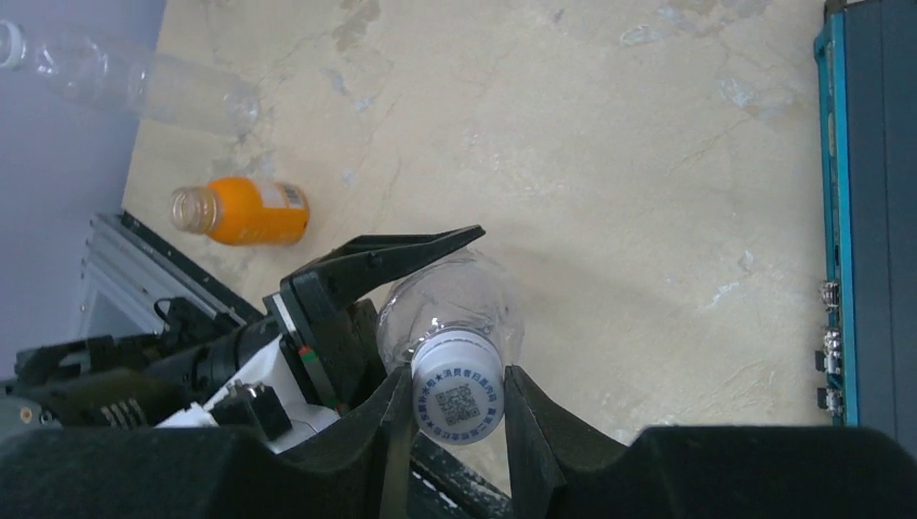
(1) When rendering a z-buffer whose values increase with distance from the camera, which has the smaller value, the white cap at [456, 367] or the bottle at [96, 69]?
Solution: The white cap.
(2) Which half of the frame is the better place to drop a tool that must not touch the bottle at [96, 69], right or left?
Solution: Right.
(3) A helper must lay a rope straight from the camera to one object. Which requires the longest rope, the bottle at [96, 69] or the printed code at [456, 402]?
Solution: The bottle.
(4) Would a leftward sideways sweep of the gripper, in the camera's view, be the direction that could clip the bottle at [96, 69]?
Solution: Yes.
